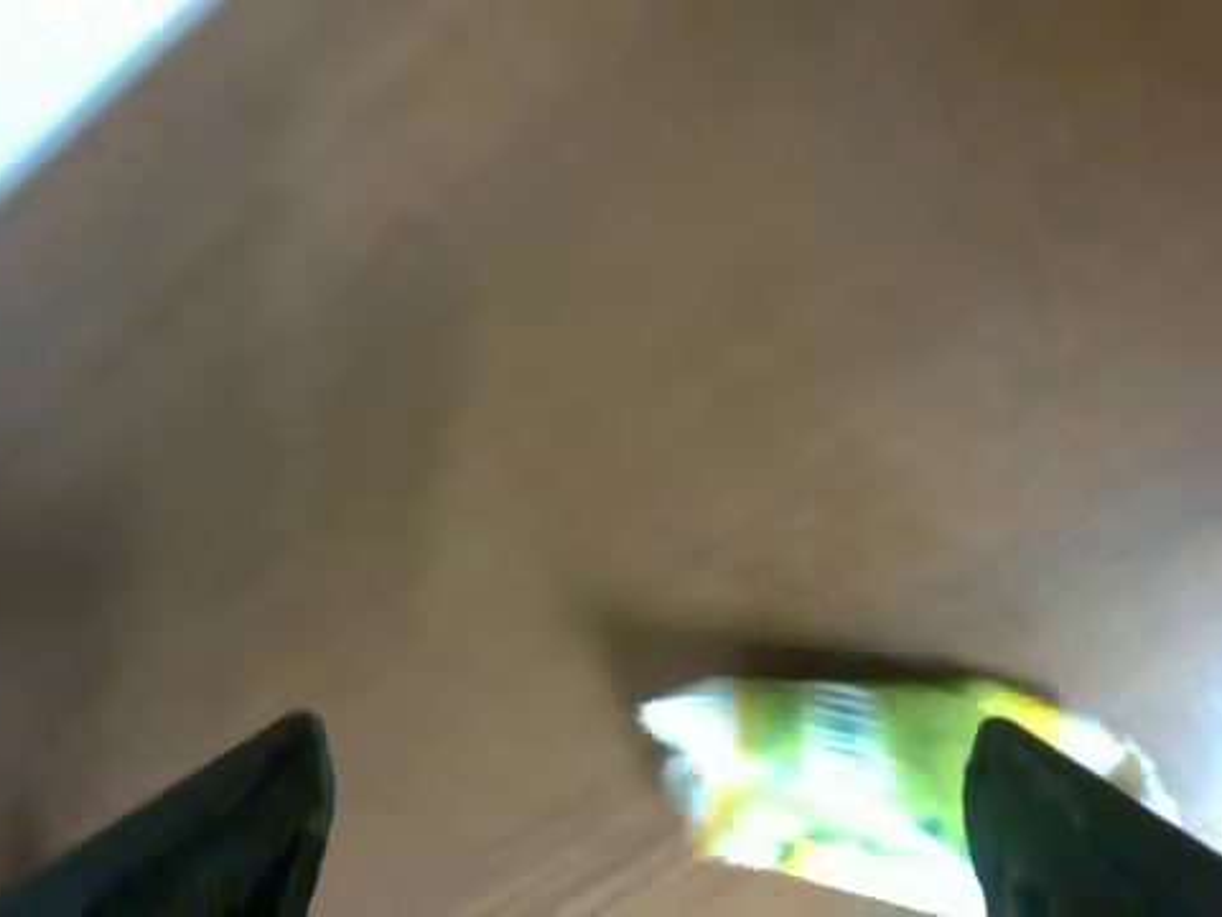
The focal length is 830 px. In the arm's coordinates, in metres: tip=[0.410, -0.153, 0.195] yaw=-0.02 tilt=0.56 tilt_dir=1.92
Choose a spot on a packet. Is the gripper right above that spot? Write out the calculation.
Packet: at (856, 770)
Where the gripper would land: (774, 603)
Gap right in the picture ≈ 0.027 m
Gap up in the picture ≈ -0.050 m
Picture right, in the arm's axes = (cos(yaw), sin(yaw)) = (cos(-0.02), sin(-0.02)) = (1.000, -0.020)
Picture up, in the arm's axes = (-sin(yaw), cos(yaw)) = (0.020, 1.000)
Move = gap right · picture right + gap up · picture up = 0.027 · (1.000, -0.020) + (-0.050) · (0.020, 1.000) = (0.026, -0.051) m
Target = tip + move = (0.410, -0.153) + (0.026, -0.051) = (0.436, -0.204) m
Distance to move = √(0.026² + (-0.051)²) = 0.057 m
Lined up (within 0.02 m)? 0.057 ≥ 0.02, so no
